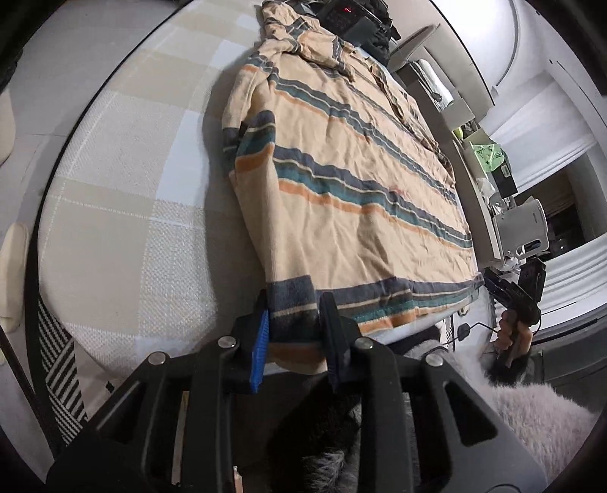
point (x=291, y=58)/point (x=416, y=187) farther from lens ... Point (x=416, y=187)
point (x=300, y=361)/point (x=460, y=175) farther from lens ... Point (x=460, y=175)
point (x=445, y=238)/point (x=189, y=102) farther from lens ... Point (x=445, y=238)
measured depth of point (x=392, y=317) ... 6.6 inches
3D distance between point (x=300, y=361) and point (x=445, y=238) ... 14.1 inches
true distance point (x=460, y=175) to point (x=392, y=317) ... 25.4 inches
